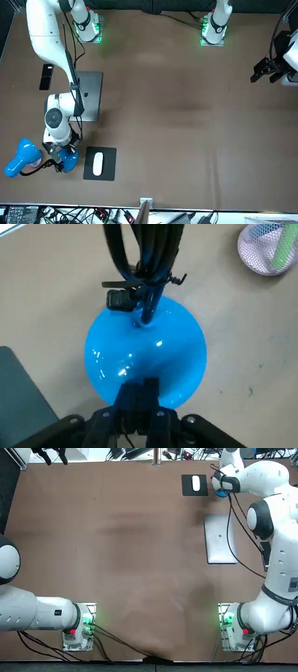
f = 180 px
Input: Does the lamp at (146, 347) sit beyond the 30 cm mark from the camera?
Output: No
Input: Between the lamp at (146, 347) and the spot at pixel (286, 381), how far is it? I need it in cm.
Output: Roughly 18.0 cm in a straight line.
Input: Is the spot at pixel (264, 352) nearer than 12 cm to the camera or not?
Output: No
